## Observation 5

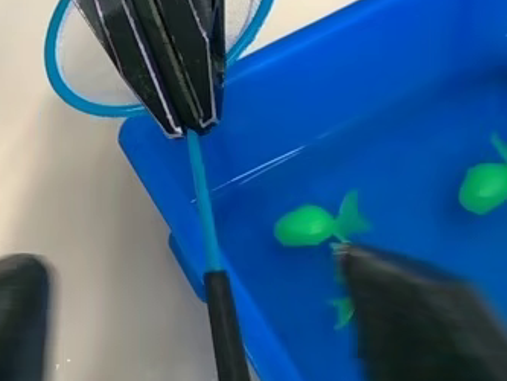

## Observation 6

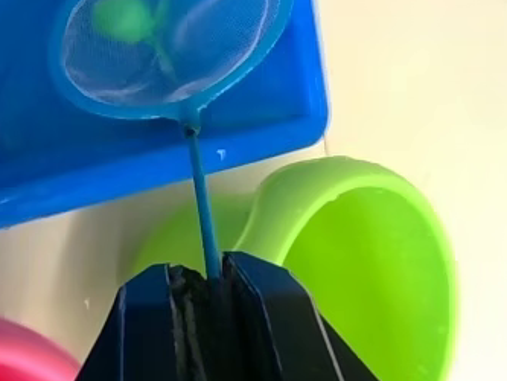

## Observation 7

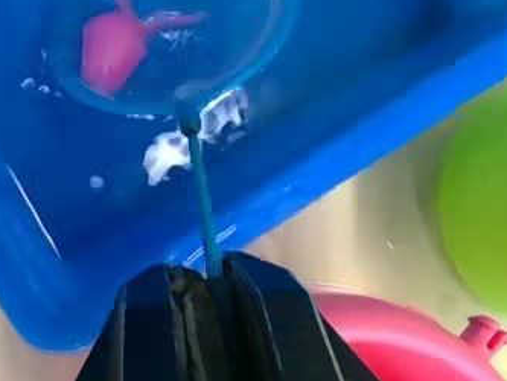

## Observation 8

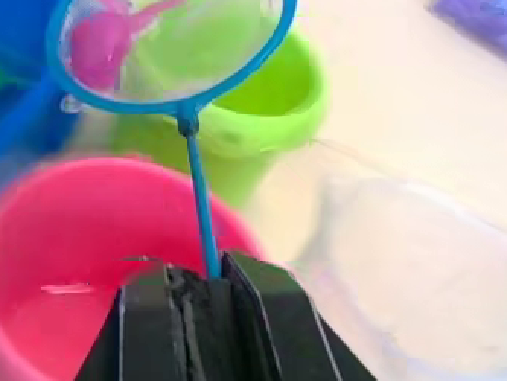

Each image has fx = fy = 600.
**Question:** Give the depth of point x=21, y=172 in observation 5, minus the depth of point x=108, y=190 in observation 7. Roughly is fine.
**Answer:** 14 cm

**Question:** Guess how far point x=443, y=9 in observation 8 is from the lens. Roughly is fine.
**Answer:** 64 cm

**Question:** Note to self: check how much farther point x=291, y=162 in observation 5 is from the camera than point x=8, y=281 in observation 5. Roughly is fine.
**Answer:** 20 cm

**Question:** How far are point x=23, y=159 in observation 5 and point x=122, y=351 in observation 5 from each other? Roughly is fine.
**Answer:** 15 cm

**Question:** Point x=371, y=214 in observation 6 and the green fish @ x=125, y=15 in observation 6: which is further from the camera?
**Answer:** Point x=371, y=214 in observation 6

